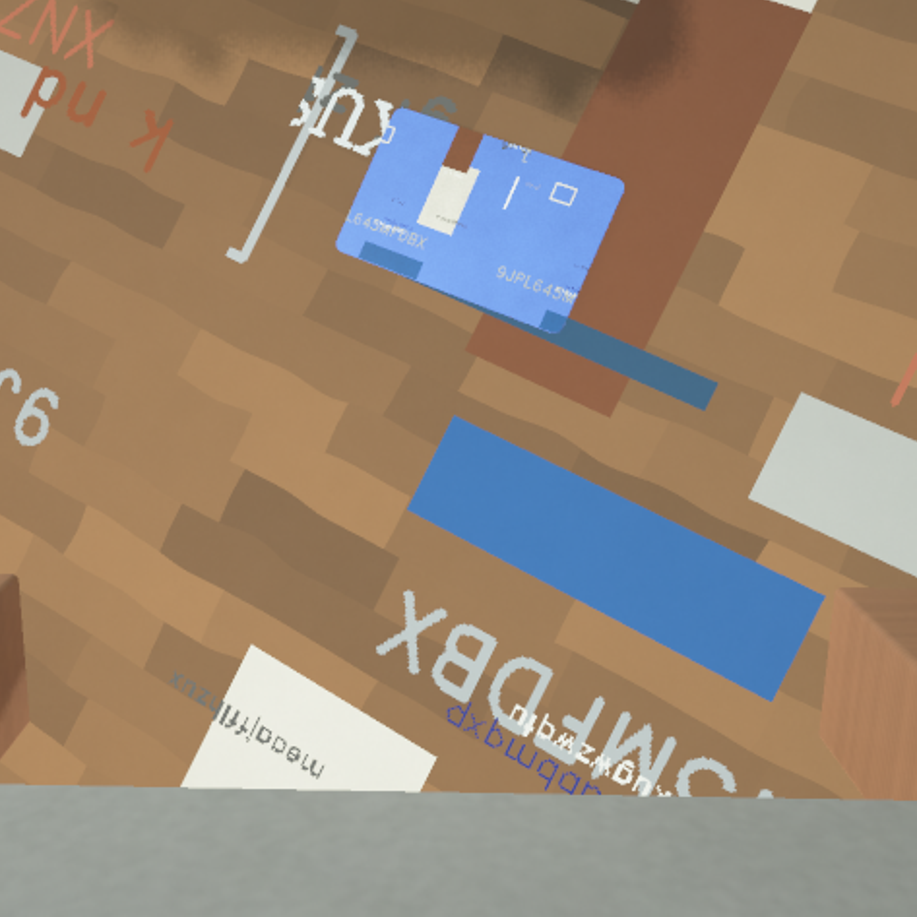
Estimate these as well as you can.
fingertip-to-card lateral offset: 0.017 m right
fingertip-to-spot at pixel (x=142, y=74) lateral offset: 0.109 m left
fingertip-to-spot at pixel (x=295, y=192) lateral offset: 0.047 m left
fingertip-to-spot at pixel (x=683, y=793) lateral offset: 0.075 m right
Hand cam up/down from the tool axis for the card: up
viewer distance to the spot at pixel (x=295, y=192): 0.377 m
